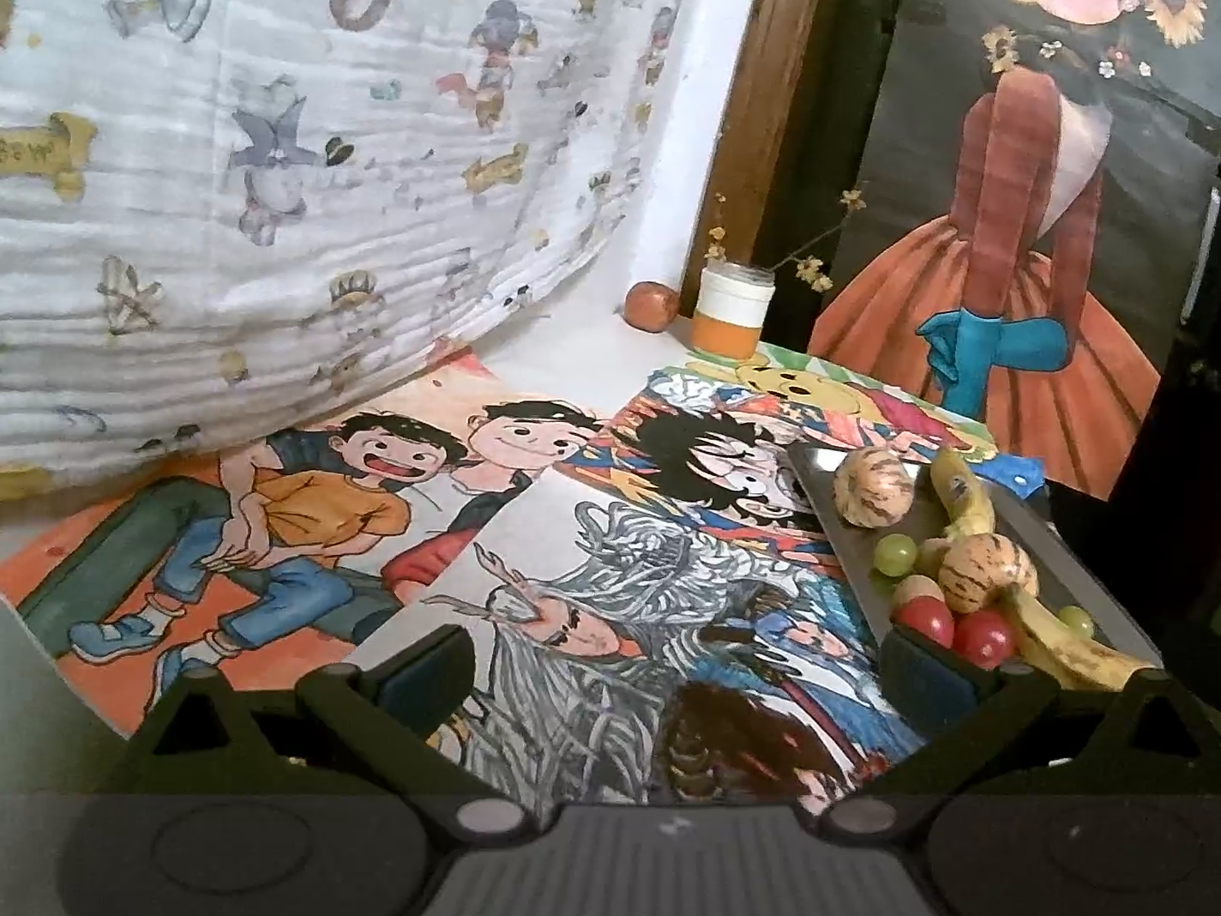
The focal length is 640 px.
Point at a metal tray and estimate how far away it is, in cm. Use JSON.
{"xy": [1063, 577], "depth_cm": 38.2}
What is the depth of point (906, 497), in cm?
38.2
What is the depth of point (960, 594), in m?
0.297
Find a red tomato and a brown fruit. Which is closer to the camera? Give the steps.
Red tomato: pixel (935, 611), depth ~ 27.3 cm
Brown fruit: pixel (649, 306), depth ~ 73.8 cm
Comparison: 27.3 < 73.8
Closer to the camera: red tomato
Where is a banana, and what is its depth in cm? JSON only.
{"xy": [968, 503], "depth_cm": 40.1}
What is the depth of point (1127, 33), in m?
0.650
